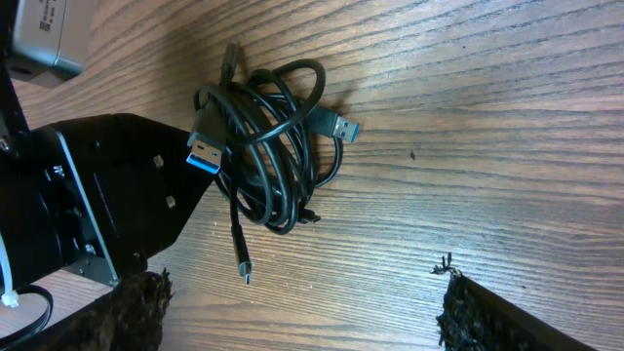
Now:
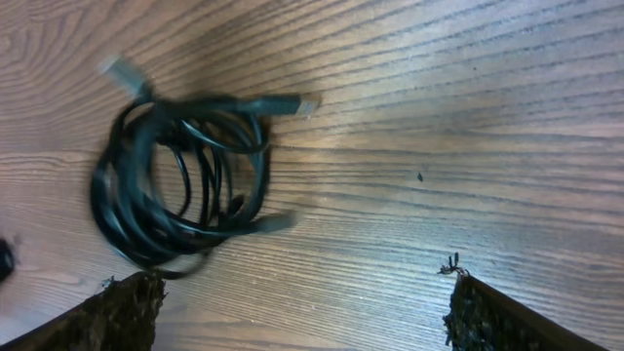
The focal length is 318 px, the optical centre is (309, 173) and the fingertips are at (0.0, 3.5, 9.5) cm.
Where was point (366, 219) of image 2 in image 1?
[360, 199]
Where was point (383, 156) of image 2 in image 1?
[377, 136]
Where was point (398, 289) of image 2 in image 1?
[392, 265]
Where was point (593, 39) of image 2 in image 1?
[577, 15]
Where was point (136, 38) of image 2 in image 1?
[128, 24]
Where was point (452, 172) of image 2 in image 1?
[444, 149]
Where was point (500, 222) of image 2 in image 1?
[490, 197]
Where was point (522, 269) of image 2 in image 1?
[510, 241]
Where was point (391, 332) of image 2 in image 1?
[387, 308]
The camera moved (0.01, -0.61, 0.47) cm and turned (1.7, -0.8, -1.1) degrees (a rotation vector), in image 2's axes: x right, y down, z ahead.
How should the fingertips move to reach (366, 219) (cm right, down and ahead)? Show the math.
In image 1: (360, 199)
Lens distortion: small
Corrected for the turn = (360, 199) rotated by (-1.7, 0.8, 1.1) degrees = (364, 210)
Shift in y = 210 - 219 = -9 px, too small to triangulate
Depth by eye ≈ 20.8 cm
Right of the camera = (x - centre x) · depth / focal length = (366 - 309) · 20.8 / 318 = 3.7 cm
Down from the camera = (y - centre y) · depth / focal length = (219 - 173) · 20.8 / 318 = 3.0 cm
From the fingertips = (right, down, depth) - fingertips = (3.7, 3.0, 20.8) - (0.0, 3.5, 9.5) = (3.7, -0.5, 11.3) cm
Between the fingers? no
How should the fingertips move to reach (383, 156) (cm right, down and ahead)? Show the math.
In image 1: (377, 136)
Lens distortion: small
Corrected for the turn = (377, 136) rotated by (-1.7, 0.8, 1.1) degrees = (382, 147)
Shift in y = 147 - 156 = -9 px, too small to triangulate
Depth by eye ≈ 19.2 cm
Right of the camera = (x - centre x) · depth / focal length = (383 - 309) · 19.2 / 318 = 4.5 cm
Down from the camera = (y - centre y) · depth / focal length = (156 - 173) · 19.2 / 318 = -1.0 cm
From the fingertips = (right, down, depth) - fingertips = (4.5, -1.0, 19.2) - (0.0, 3.5, 9.5) = (4.5, -4.5, 9.7) cm
Between the fingers? no
